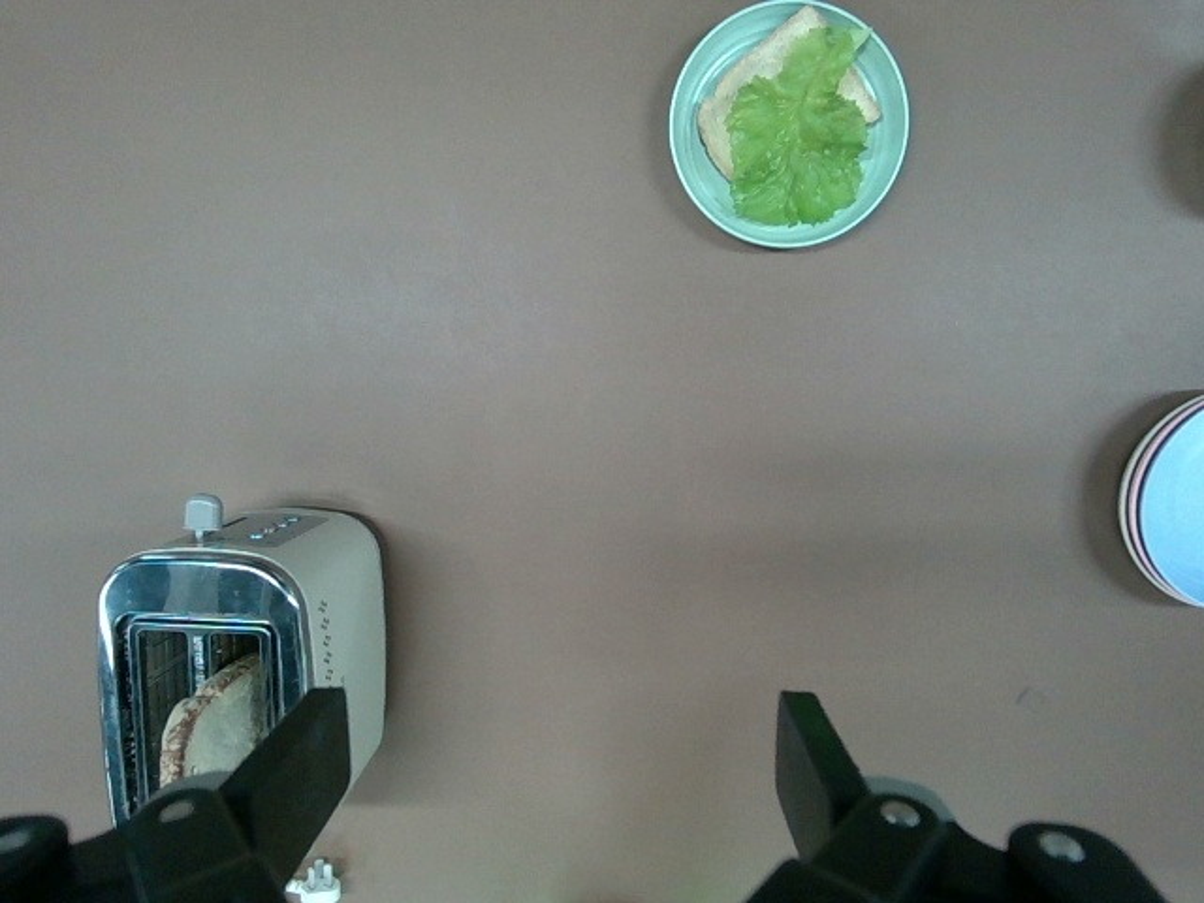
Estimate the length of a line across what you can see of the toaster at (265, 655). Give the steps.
Physical size ≈ 21.5 cm
Edge pixels: (101, 661), (384, 652)
Size in the image = √((384 - 101)² + (661 - 652)²) = 283 px
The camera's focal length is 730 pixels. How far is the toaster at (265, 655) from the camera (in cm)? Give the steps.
Depth = focal length × physical size / size in the image = 730 × 21.5 / 283 = 55.5 cm
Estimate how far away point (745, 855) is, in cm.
70.7
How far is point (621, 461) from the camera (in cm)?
66.2
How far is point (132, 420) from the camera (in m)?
0.664
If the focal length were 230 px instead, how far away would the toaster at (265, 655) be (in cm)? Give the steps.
Depth = focal length × physical size / size in the image = 230 × 21.5 / 283 = 17.5 cm
